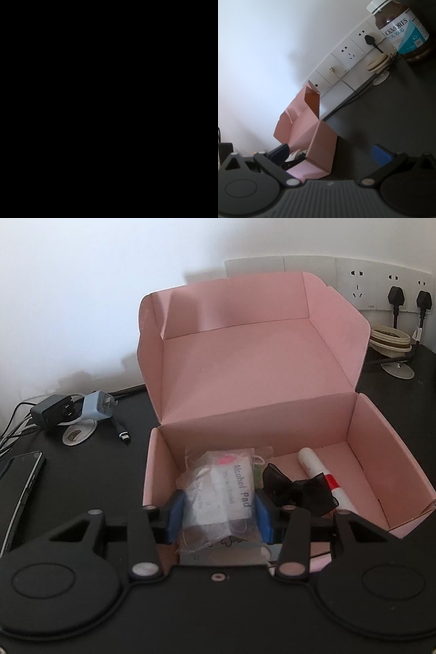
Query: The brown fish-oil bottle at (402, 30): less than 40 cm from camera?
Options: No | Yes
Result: Yes
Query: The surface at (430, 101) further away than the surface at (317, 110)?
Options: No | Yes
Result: No
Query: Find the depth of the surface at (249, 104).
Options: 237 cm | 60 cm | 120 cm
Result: 60 cm
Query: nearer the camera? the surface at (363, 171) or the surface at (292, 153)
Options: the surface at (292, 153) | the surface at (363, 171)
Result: the surface at (363, 171)
